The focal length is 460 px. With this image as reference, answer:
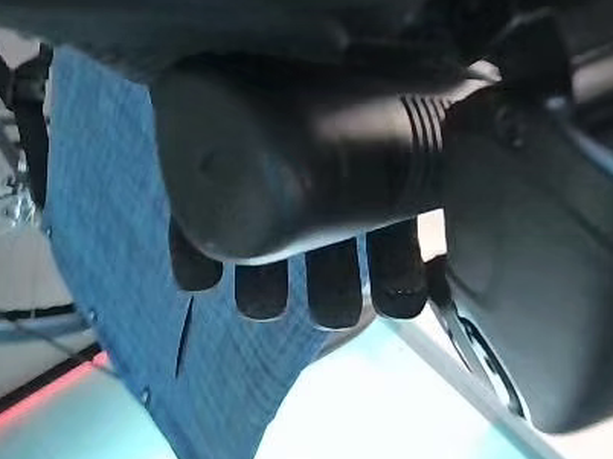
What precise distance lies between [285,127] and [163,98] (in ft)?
0.088

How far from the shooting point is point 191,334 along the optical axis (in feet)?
0.815

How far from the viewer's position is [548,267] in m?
0.069

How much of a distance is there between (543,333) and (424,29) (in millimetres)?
56

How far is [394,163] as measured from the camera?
8.0cm

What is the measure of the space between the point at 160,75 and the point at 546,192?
0.064m

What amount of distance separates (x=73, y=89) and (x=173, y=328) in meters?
0.145

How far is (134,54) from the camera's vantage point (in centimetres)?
7.3

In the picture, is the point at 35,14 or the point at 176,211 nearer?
the point at 35,14

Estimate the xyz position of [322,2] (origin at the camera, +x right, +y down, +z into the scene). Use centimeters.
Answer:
(0.2, -2.9, 6.0)

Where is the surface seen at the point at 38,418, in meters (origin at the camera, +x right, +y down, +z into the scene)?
(-0.825, 0.584, 1.409)

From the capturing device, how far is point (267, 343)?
7.98 inches

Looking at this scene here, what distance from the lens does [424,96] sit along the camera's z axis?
0.083 meters

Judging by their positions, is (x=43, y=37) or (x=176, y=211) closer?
(x=43, y=37)

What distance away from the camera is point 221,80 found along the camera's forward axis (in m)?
0.075

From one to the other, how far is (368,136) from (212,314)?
17.4 centimetres

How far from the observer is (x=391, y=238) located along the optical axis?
14.3cm

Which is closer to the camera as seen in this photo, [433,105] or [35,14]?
[35,14]

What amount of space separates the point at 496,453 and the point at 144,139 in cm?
185.4

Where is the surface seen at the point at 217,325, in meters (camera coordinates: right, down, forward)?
(-0.044, 0.048, 0.228)

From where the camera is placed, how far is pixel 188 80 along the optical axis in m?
0.078
